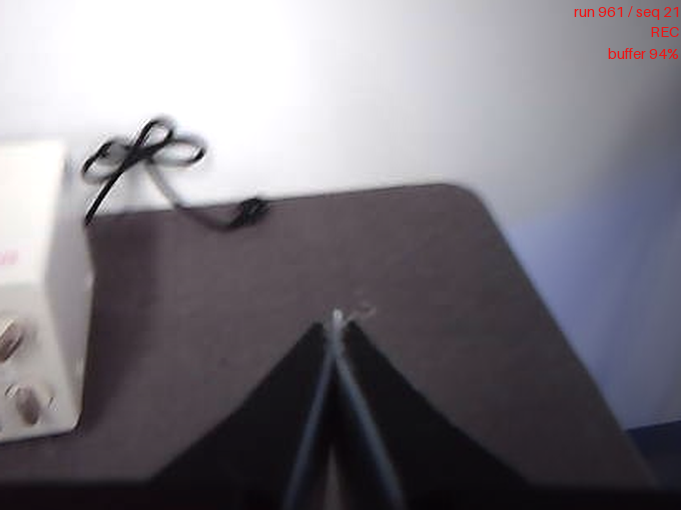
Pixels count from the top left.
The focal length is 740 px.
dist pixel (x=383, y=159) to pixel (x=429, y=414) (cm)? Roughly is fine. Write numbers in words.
ninety-five centimetres
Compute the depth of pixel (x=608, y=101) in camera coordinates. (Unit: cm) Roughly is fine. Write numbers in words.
one hundred four centimetres
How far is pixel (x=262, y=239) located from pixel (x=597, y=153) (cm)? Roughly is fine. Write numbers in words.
fifty-two centimetres
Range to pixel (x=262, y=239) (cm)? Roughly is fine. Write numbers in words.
ninety-six centimetres
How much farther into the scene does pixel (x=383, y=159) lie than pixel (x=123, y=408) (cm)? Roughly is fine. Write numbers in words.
twenty-nine centimetres
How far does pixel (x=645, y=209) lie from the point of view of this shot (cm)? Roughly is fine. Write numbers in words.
one hundred twenty centimetres
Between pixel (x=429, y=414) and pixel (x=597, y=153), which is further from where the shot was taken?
pixel (x=597, y=153)
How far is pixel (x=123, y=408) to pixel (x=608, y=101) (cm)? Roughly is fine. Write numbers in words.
seventy-five centimetres
